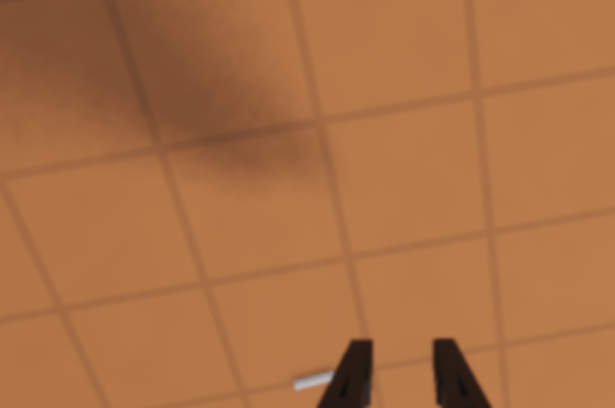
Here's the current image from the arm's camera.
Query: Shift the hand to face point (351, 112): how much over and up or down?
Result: 14 mm left, then 41 mm up
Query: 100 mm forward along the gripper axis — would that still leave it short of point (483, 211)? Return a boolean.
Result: false
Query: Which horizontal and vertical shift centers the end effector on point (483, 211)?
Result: 25 mm right, then 10 mm up
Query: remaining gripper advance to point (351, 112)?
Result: 51 mm
